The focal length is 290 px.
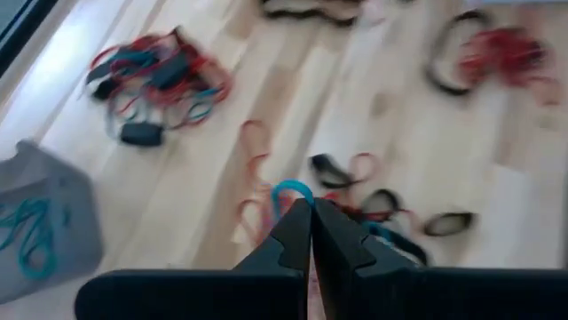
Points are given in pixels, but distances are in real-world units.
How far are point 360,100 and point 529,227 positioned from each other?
0.820 feet

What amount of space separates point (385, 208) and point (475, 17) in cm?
31.6

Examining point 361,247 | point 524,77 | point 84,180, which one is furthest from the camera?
point 524,77

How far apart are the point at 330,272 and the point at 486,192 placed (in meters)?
0.356

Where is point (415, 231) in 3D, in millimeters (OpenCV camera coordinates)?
(150, 80, 331)

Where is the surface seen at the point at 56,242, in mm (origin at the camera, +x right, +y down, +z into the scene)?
(-202, 70, 251)

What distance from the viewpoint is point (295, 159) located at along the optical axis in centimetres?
35.0

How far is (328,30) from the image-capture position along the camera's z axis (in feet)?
1.312

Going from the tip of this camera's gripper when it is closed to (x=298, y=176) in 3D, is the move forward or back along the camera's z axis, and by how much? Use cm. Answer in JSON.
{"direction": "forward", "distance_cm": 23.5}

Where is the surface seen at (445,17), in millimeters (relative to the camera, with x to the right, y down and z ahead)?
(230, -209, 411)

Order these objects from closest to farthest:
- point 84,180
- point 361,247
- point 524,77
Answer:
point 361,247 → point 84,180 → point 524,77

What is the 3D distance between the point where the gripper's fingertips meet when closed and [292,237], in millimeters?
38

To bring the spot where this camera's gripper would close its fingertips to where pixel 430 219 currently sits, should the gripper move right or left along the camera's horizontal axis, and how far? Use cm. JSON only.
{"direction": "right", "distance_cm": 16.0}

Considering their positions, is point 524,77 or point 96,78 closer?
point 96,78

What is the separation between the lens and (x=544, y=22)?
1.355ft

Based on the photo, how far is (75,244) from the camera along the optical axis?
27.3 centimetres

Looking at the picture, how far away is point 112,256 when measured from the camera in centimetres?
31.6

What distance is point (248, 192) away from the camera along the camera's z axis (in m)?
0.338

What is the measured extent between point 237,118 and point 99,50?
8.34 inches

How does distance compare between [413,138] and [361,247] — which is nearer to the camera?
[361,247]

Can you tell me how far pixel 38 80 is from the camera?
368mm

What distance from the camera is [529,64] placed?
1.280 feet

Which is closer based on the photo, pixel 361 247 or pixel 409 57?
pixel 361 247

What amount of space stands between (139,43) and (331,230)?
0.389 metres

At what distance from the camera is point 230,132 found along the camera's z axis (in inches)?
14.05

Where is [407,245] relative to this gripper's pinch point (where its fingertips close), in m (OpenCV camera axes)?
(0.126, 0.074, 0.210)

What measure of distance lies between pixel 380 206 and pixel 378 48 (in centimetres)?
21.7
